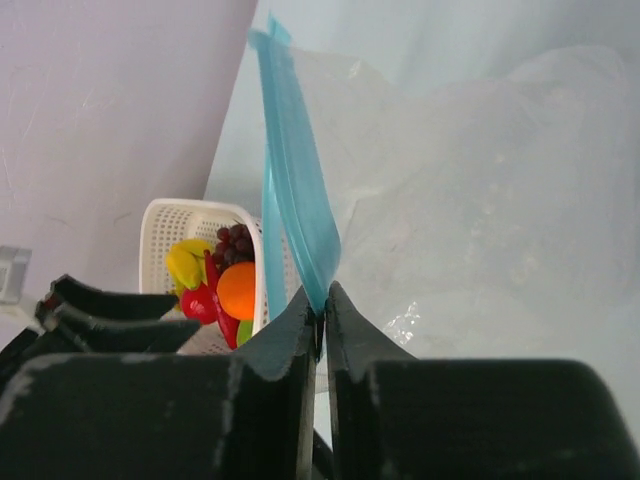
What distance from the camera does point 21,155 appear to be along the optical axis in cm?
54.4

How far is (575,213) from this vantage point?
29.7cm

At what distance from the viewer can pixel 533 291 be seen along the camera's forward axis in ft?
1.055

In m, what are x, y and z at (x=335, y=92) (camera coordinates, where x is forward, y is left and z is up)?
(0.418, -0.012, 0.161)

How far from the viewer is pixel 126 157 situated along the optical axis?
63.6 centimetres

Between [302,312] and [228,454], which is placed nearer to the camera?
[228,454]

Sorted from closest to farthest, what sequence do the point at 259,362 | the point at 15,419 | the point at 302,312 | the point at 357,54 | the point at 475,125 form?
the point at 15,419 → the point at 259,362 → the point at 302,312 → the point at 475,125 → the point at 357,54

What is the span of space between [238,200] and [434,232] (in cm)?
38.9

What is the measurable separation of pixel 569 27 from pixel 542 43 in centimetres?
2.1

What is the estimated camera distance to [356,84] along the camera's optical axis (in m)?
0.413

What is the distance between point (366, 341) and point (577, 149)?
0.292m

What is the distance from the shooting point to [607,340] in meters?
0.306

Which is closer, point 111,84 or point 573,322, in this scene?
point 573,322

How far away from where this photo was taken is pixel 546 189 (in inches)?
12.03

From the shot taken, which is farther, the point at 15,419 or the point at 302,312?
the point at 302,312

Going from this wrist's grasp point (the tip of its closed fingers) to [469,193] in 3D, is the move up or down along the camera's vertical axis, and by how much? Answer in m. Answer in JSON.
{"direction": "up", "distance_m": 0.060}

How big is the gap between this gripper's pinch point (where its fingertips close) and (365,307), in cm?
26.5

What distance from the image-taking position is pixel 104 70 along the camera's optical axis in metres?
0.554

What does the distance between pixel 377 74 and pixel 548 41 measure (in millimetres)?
158

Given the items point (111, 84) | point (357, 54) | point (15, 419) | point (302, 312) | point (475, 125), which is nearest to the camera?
point (15, 419)

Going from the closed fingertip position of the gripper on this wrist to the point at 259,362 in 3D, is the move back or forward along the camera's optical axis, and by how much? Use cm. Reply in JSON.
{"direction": "back", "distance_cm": 7.5}

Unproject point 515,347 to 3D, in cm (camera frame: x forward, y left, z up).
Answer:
(33.7, -16.6, -9.1)

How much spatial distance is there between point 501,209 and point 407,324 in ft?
0.461

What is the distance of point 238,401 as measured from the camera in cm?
4.2

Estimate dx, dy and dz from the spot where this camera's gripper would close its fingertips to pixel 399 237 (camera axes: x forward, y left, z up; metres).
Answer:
(0.230, -0.074, 0.022)

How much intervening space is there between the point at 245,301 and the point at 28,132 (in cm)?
38.6

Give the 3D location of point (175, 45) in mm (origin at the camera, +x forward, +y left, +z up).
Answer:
(596, 229, 303)
